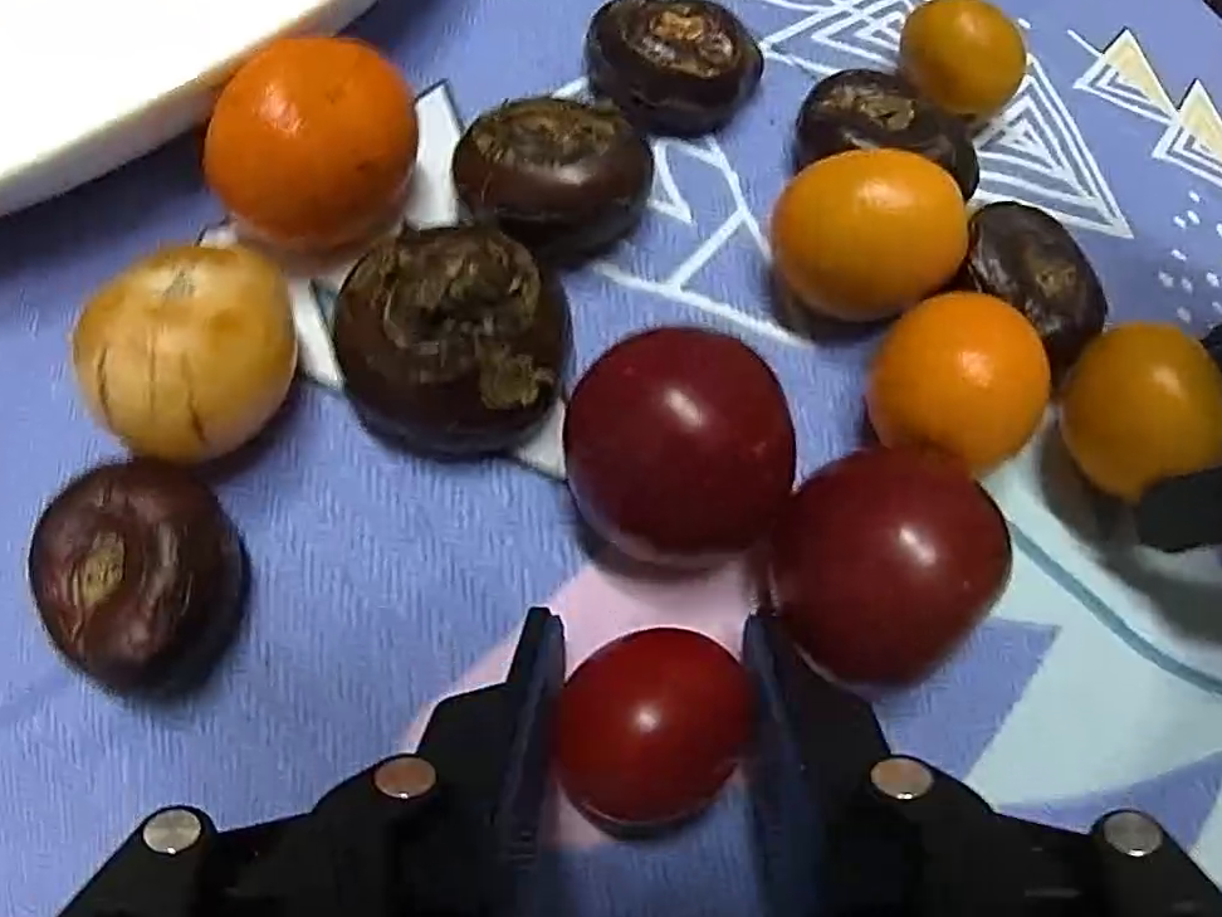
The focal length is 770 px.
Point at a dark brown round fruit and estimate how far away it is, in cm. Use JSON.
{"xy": [446, 321], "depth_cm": 12.0}
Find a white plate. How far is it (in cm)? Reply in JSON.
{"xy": [63, 20], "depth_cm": 16.6}
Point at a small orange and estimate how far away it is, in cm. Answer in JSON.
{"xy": [314, 122], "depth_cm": 12.5}
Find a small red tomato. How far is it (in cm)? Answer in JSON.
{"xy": [656, 713], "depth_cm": 10.0}
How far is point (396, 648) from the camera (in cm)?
12.2
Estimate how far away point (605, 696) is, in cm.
10.2
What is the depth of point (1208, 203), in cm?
20.2
